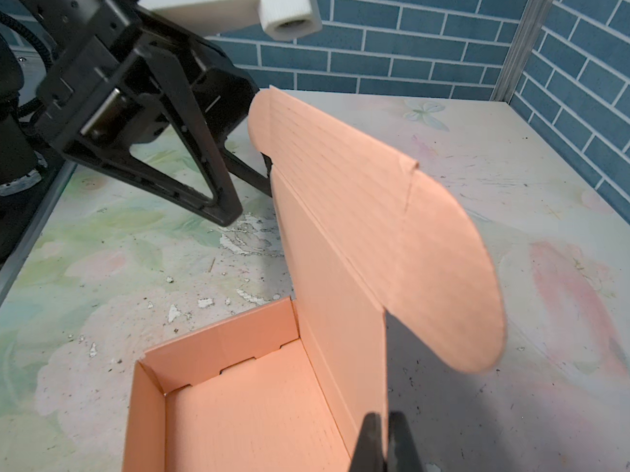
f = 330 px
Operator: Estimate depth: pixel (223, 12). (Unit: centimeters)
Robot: Its depth is about 19.7 cm.
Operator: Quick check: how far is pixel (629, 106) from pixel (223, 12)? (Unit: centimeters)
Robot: About 58.7 cm.
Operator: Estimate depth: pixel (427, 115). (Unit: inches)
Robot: Roughly 23.0 in from the viewpoint.
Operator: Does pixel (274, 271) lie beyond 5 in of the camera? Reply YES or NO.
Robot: YES
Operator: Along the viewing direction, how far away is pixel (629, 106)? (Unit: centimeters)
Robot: Close to 42.7 cm.
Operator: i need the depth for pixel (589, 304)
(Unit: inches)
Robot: 12.3 in.
